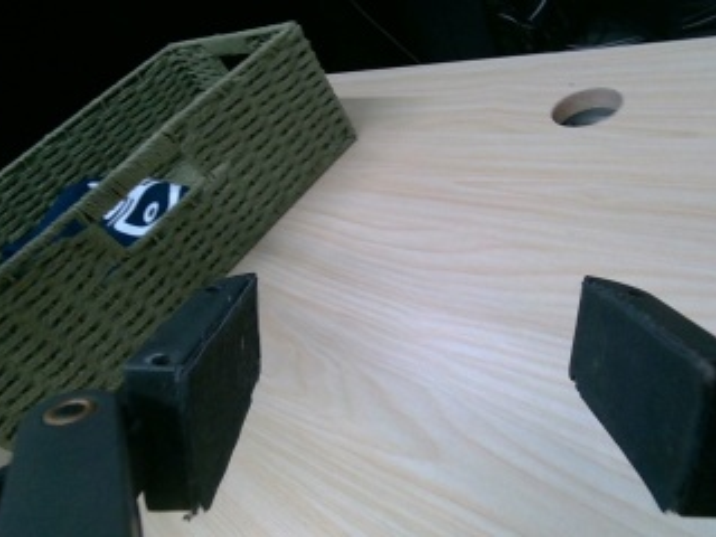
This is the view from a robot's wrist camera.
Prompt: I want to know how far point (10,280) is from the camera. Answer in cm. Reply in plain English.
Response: About 31.1 cm from the camera.

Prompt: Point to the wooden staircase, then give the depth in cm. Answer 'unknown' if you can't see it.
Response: unknown

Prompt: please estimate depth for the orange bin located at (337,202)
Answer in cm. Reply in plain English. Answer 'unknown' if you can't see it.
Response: unknown

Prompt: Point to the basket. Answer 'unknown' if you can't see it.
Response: (63,303)

